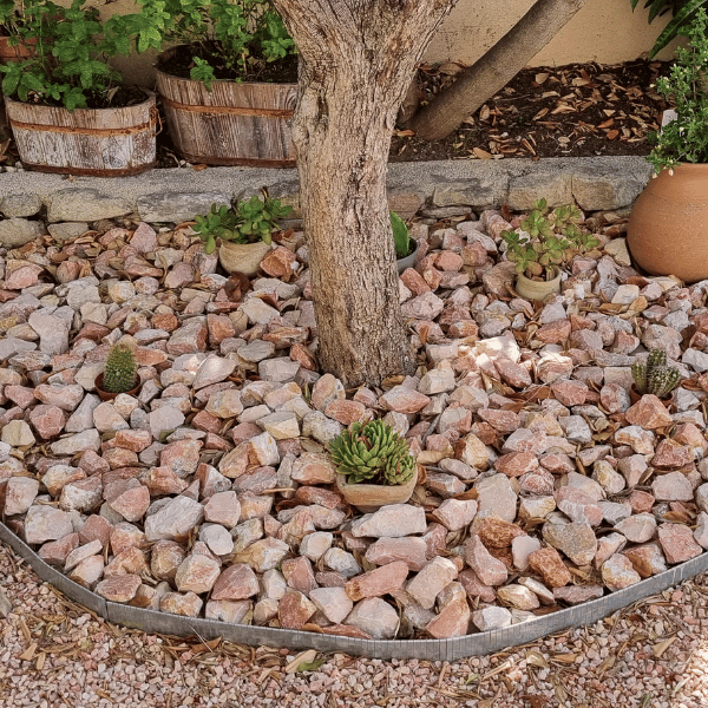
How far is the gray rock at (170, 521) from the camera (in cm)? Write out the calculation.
Endpoints: (148, 540), (199, 503)
Real size: about 19.5 cm
Apparent size = sqrt((199 - 148)^2 + (540 - 503)^2) = 63 px
Focal length: about 880 px
Distance from the camera = focal length * real size / apparent size = 880 * 19.5 / 63 = 272.4 cm
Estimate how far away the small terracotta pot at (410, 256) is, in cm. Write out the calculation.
Endpoints: (417, 243), (398, 273)
Real size: about 15.3 cm
Apparent size = sqrt((417 - 398)^2 + (273 - 243)^2) = 36 px
Distance from the camera = focal length * real size / apparent size = 880 * 15.3 / 36 = 374.0 cm
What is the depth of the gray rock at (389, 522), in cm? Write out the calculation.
Endpoints: (351, 525), (425, 518)
Real size: about 22.4 cm
Apparent size = sqrt((425 - 351)^2 + (525 - 518)^2) = 74 px
Distance from the camera = focal length * real size / apparent size = 880 * 22.4 / 74 = 266.4 cm
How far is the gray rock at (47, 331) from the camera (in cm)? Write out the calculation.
Endpoints: (45, 308), (45, 353)
Real size: about 18.3 cm
Apparent size = 353 - 308 = 45 px
Distance from the camera = focal length * real size / apparent size = 880 * 18.3 / 45 = 357.9 cm
